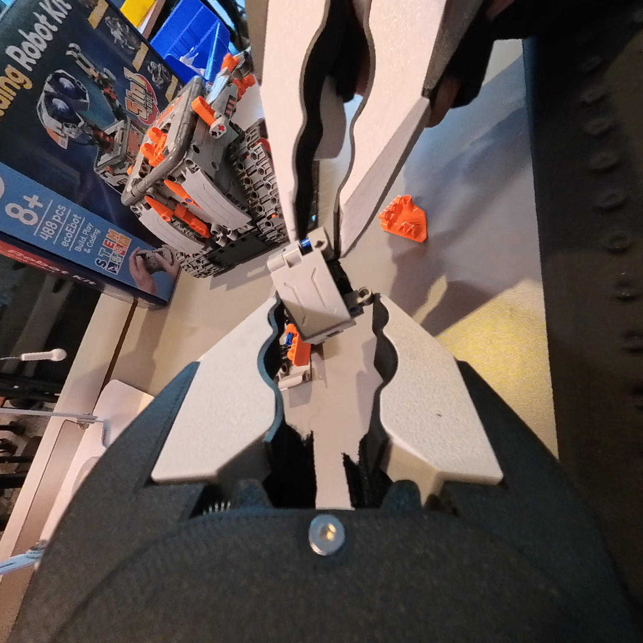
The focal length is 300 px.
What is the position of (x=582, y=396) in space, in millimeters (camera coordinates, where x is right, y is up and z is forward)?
(105, -30, 114)

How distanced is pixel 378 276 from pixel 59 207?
1.081ft

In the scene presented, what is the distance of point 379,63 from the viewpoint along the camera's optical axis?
105 millimetres

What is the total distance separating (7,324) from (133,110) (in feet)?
3.998

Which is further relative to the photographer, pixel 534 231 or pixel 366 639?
pixel 534 231

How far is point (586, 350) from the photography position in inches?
4.68

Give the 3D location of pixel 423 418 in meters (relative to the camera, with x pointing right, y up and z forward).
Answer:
(0.026, -0.024, 0.072)

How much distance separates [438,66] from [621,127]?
0.366 ft

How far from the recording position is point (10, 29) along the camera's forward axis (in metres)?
0.292

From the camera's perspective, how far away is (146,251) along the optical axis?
1.242 ft

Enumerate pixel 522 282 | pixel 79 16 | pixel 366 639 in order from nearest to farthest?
pixel 366 639
pixel 522 282
pixel 79 16

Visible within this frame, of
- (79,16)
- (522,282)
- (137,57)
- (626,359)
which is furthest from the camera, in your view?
(137,57)

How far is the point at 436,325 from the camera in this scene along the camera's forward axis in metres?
0.180

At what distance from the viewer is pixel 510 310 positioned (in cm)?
15.8

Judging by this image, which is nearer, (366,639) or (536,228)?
(366,639)

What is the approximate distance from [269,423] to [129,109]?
0.464 metres

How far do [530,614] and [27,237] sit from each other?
41.1 cm

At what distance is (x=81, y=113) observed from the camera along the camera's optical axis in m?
0.331

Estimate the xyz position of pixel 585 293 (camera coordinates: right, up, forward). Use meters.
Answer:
(0.116, 0.012, 0.126)

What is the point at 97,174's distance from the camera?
340 millimetres

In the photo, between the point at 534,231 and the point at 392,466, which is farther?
the point at 534,231

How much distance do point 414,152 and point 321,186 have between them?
3.66 inches

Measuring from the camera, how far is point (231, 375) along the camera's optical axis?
8.7 centimetres
